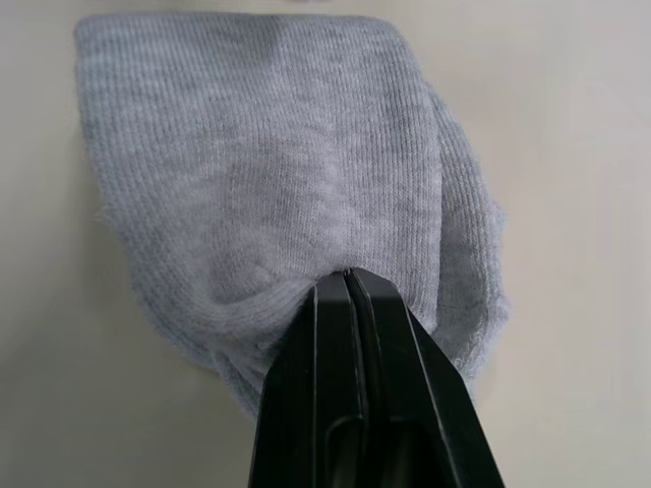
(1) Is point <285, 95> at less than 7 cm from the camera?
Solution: no
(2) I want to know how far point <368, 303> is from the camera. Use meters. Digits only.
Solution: 0.071
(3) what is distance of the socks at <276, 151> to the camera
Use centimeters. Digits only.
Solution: 9.8
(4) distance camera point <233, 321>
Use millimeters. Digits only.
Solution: 77
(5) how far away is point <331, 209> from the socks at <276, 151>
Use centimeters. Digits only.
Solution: 2.0
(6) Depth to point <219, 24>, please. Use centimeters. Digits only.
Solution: 10.9
